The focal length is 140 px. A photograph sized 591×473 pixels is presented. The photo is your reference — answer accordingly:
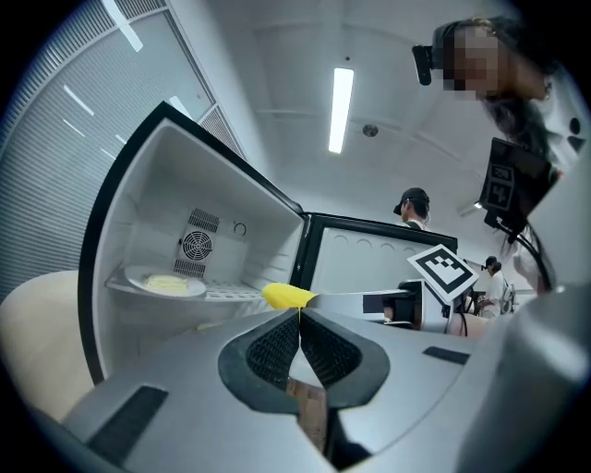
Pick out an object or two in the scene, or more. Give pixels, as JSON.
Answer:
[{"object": "white plate", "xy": [164, 284]}]

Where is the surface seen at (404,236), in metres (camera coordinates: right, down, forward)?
(0.269, 0.000, 0.300)

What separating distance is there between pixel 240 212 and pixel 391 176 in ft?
11.652

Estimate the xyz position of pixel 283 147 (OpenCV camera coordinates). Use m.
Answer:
(-0.309, -2.011, 2.806)

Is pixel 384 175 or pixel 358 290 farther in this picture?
pixel 384 175

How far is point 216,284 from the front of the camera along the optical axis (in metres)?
0.355

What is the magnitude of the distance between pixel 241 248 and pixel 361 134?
294.9 cm

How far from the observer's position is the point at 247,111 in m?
1.496

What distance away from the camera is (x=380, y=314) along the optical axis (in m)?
0.104

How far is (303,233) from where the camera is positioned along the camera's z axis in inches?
15.14

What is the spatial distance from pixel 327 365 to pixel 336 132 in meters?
2.179

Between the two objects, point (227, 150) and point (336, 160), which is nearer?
point (227, 150)

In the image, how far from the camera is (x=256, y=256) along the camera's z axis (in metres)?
0.450

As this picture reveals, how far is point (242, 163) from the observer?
0.732 ft

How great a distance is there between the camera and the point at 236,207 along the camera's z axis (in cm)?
38.2

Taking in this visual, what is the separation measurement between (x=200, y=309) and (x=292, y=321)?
1.291 feet

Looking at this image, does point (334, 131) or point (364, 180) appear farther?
point (364, 180)

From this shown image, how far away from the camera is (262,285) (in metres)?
0.399
